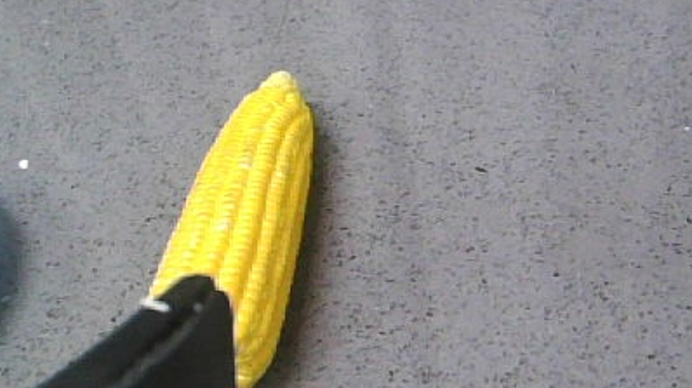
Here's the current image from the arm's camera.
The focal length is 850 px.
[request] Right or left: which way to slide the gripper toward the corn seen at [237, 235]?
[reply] Left
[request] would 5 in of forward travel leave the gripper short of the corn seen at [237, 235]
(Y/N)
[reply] Y
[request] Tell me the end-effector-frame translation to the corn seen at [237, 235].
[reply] Left by 3.6 in; down by 3.6 in; forward by 7.2 in
